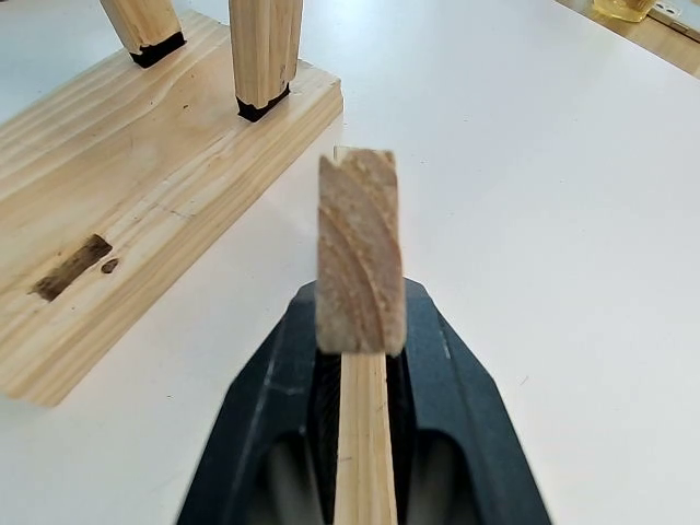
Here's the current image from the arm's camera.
Is pixel (x=206, y=20) farther from the camera than pixel (x=39, y=203)?
yes

Which is the closer of the two, pixel (x=329, y=351) or pixel (x=93, y=118)?
pixel (x=329, y=351)

What is the distance between the camera and pixel (x=11, y=130) in m? A rough figure will do.
0.18

How far does pixel (x=130, y=84) sit from pixel (x=329, y=351) in m? A rough figure will do.
0.23

What distance is there between pixel (x=93, y=118) and pixel (x=11, y=130) in m? A rough figure will do.
0.04

depth of pixel (x=266, y=103)
Measure in m. A rough figure will do.
0.19

Is distance camera to pixel (x=130, y=84) smaller than 0.5 m?
yes

